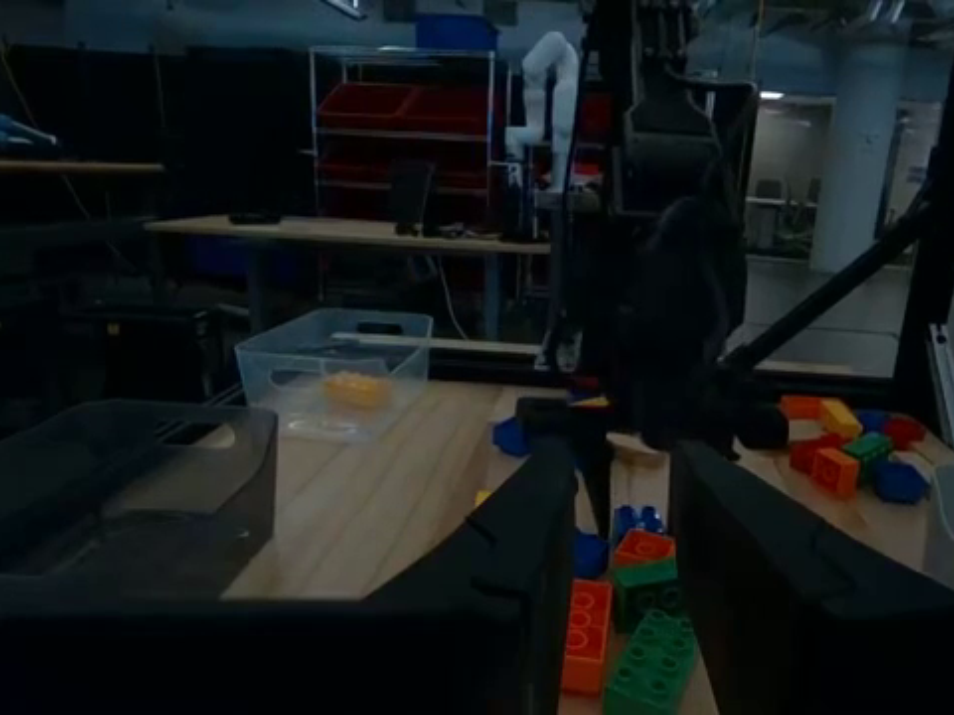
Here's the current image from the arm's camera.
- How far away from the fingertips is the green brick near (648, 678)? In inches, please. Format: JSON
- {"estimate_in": 9.5}
